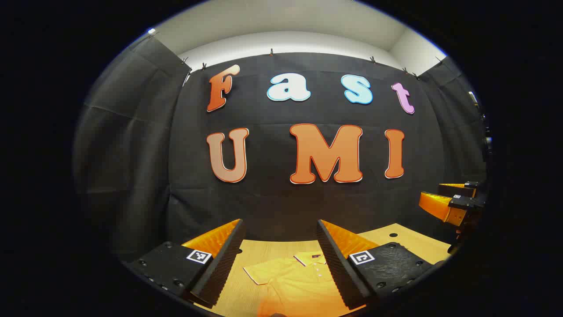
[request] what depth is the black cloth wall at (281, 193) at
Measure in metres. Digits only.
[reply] 0.699
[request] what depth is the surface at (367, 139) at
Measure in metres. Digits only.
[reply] 0.691
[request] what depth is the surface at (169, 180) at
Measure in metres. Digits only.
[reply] 0.758
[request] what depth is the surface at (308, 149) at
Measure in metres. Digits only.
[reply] 0.686
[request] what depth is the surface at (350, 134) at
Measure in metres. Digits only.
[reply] 0.684
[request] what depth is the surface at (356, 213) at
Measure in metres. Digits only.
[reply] 0.678
